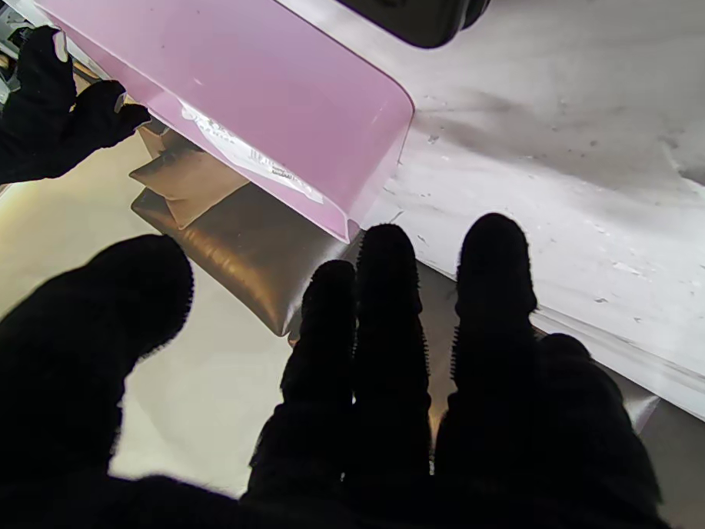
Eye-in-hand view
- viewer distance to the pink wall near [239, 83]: 0.171 m
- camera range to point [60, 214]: 0.786 m
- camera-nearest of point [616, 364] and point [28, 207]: point [616, 364]
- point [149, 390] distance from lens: 0.579 m
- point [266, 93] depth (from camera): 0.171 m
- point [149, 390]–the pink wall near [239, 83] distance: 0.525 m
